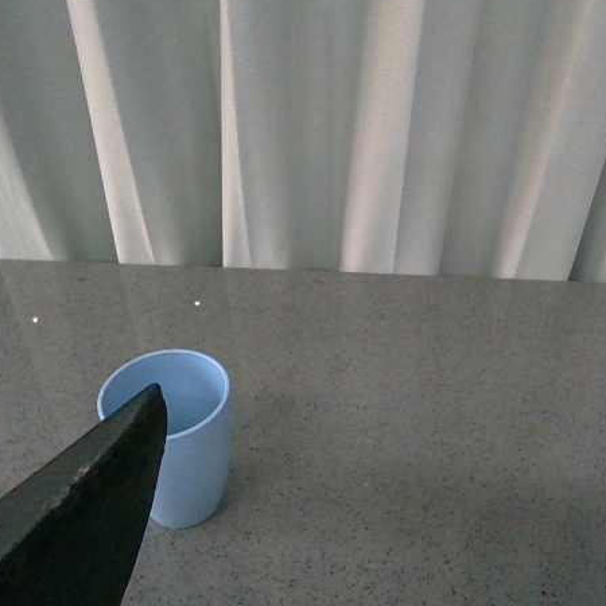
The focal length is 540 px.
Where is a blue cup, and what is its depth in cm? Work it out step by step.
Location: (193, 380)
Edges: (142, 355), (218, 501)
Size in pixels = √((218 - 142)² + (501 - 355)²) = 165 px
True size ≈ 11.2 cm
Distance from the camera = focal length · true size / size in pixels = 540 · 11.2 / 165 = 36.7 cm
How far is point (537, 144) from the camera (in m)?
0.579
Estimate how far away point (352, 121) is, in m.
0.591
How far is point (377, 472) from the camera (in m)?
0.412
